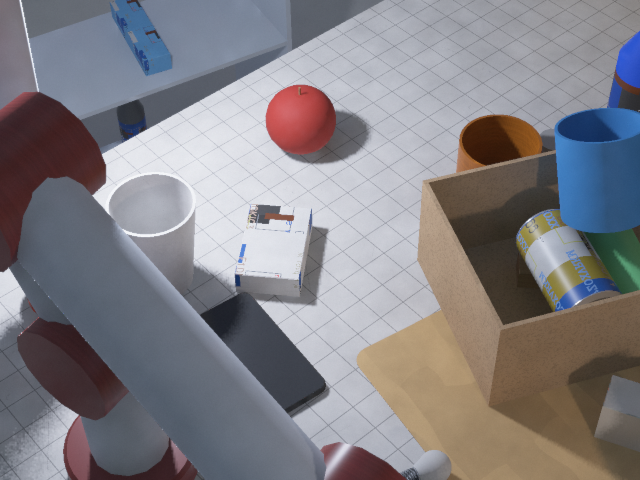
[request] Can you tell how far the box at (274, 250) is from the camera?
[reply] 48.8 inches
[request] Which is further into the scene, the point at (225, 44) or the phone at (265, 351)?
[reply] the point at (225, 44)
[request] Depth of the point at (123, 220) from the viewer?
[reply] 47.6 inches
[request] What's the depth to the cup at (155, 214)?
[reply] 48.6 inches
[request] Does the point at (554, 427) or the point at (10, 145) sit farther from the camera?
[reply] the point at (554, 427)
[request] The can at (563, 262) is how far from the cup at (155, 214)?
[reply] 16.7 inches
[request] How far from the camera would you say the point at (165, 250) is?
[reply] 45.8 inches
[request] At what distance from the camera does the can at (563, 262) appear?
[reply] 45.0 inches
